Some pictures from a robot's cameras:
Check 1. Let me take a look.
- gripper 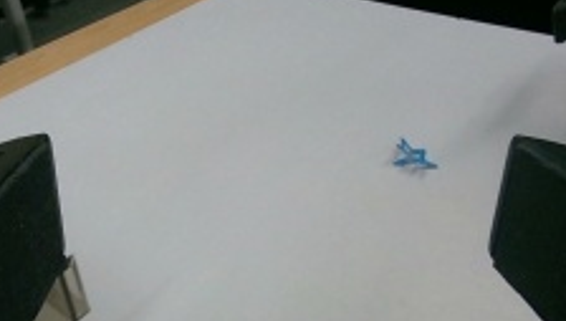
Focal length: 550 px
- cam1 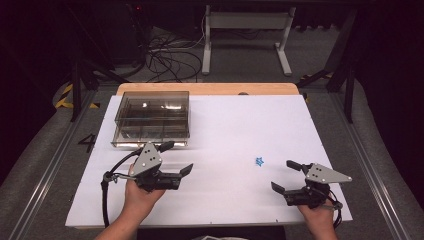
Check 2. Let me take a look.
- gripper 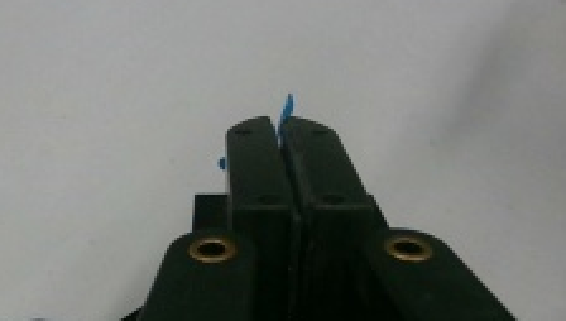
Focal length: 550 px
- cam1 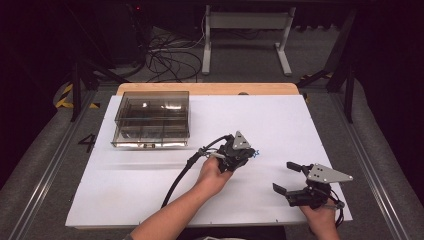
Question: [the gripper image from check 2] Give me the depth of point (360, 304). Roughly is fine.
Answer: around 79mm

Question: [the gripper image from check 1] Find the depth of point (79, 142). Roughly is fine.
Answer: around 407mm

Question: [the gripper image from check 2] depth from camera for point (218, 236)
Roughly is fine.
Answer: around 79mm

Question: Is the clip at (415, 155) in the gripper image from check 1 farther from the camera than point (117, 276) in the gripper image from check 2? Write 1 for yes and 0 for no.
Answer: 1

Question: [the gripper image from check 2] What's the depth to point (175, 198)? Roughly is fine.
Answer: around 192mm

